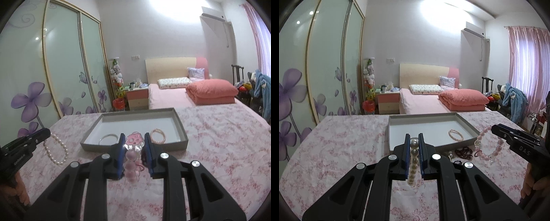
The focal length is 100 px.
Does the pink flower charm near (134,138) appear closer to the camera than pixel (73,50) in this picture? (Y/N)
Y

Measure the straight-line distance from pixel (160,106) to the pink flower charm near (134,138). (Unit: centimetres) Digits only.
115.8

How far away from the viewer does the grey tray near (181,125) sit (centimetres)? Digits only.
31.1

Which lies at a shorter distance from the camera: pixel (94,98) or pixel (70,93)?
pixel (70,93)

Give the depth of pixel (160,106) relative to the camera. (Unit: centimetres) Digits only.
124.3

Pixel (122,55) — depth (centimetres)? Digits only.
210.2

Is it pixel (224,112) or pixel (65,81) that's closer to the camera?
pixel (224,112)

